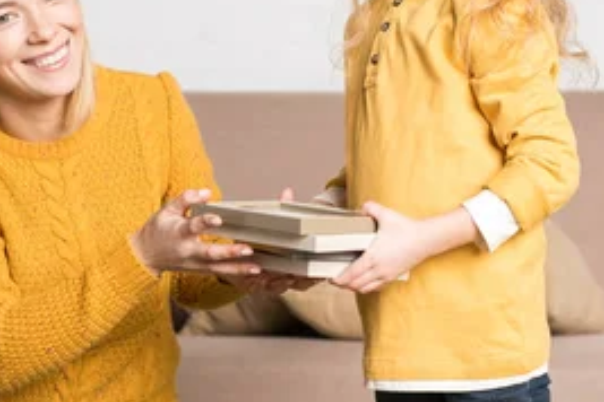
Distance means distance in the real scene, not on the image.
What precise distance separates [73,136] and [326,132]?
143cm

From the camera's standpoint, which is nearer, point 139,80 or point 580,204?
point 139,80

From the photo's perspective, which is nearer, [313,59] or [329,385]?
[329,385]

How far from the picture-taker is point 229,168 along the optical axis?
3.25 m

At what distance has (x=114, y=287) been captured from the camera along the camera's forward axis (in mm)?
1646

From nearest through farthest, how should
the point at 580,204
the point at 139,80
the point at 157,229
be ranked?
the point at 157,229
the point at 139,80
the point at 580,204

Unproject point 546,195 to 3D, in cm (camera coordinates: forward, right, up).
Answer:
(168, 26, 1)

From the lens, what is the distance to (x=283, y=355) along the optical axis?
2713 millimetres

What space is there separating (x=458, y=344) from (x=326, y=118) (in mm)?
1610

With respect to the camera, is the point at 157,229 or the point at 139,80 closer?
the point at 157,229

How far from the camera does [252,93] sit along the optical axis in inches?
133

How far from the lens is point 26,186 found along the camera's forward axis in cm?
184

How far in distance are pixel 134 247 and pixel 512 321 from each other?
0.42m

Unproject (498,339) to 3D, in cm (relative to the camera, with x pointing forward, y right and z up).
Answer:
(174, 21, -15)

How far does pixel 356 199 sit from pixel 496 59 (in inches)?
9.8

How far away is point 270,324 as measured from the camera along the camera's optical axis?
9.71 ft

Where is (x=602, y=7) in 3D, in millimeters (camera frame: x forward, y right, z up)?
(3599, 679, 436)

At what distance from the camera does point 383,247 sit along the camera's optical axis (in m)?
1.59

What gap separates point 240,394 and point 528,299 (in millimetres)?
986

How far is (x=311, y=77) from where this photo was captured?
363 centimetres

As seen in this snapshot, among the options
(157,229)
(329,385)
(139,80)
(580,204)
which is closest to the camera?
(157,229)

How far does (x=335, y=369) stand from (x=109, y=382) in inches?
34.5

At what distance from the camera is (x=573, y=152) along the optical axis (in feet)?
5.72
